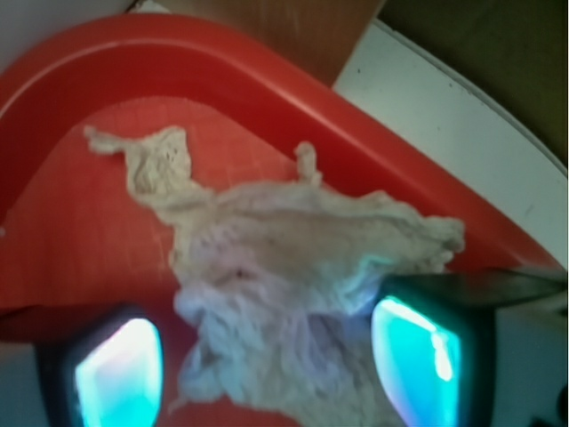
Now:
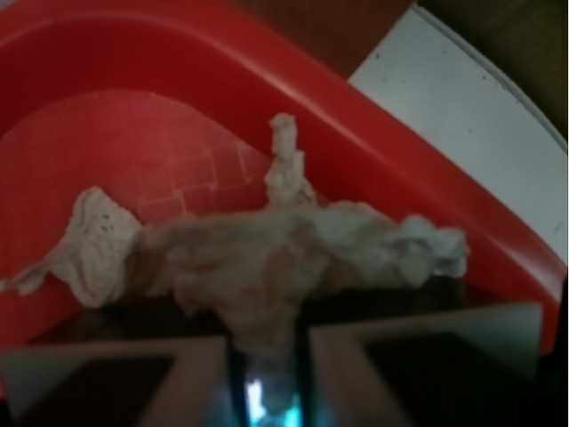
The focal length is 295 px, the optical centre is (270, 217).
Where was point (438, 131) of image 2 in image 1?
[411, 128]
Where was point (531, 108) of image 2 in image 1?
[496, 109]
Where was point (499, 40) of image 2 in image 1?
[461, 53]
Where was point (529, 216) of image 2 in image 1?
[499, 199]
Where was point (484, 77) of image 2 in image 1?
[451, 85]
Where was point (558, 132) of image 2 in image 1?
[525, 127]
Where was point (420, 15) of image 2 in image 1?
[394, 37]
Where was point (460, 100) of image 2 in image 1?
[430, 103]
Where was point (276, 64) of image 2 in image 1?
[276, 74]
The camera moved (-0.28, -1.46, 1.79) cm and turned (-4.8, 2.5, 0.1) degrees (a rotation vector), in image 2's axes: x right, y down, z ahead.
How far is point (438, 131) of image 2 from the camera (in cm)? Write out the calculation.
Match in image 1: (411, 128)
Lens distortion: too large to triangulate
Depth ~ 7.8 cm
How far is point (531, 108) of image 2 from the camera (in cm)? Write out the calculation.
Match in image 1: (496, 109)
Lens distortion: too large to triangulate
Depth ~ 8.3 cm
